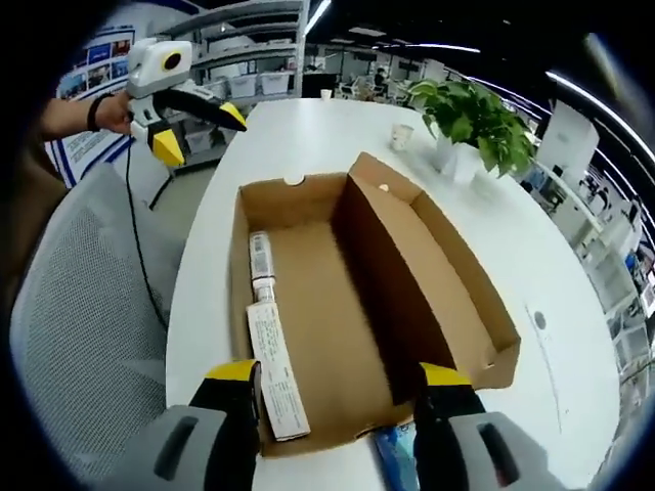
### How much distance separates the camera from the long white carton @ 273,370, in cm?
~14.6 centimeters.

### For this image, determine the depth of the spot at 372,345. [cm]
~22.7 centimeters.

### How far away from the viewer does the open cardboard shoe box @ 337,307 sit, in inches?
~9.9 inches.

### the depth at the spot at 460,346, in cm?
~16.0 centimeters.

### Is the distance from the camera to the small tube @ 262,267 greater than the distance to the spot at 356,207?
No.

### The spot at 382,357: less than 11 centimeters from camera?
No.

